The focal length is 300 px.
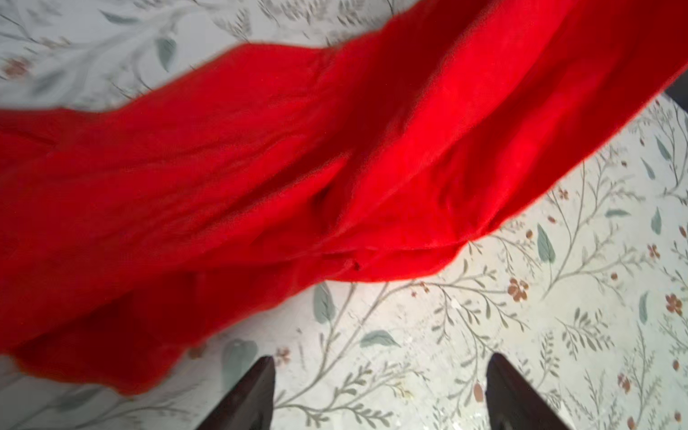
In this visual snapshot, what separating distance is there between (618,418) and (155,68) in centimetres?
43.2

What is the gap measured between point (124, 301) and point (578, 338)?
308mm

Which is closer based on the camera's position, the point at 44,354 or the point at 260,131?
the point at 44,354

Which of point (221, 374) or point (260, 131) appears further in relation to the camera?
point (260, 131)

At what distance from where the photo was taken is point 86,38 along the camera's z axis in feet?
0.824

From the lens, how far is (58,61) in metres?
0.242

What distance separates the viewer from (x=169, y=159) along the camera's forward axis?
0.206 m

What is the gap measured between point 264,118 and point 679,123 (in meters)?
0.491

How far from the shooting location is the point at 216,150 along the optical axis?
212 mm

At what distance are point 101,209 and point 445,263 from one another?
0.217 meters

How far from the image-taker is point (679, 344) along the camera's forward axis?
0.236 m

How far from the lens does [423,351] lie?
21.0 cm

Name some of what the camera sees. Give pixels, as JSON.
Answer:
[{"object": "red shirt", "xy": [368, 139]}]

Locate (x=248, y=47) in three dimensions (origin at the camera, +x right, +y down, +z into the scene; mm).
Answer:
(-78, -132, 259)

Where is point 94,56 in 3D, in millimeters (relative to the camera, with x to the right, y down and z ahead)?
(-185, -112, 247)

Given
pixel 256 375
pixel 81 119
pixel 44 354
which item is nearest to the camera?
pixel 256 375

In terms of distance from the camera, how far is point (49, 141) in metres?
0.202

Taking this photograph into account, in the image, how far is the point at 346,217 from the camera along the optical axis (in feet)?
0.546
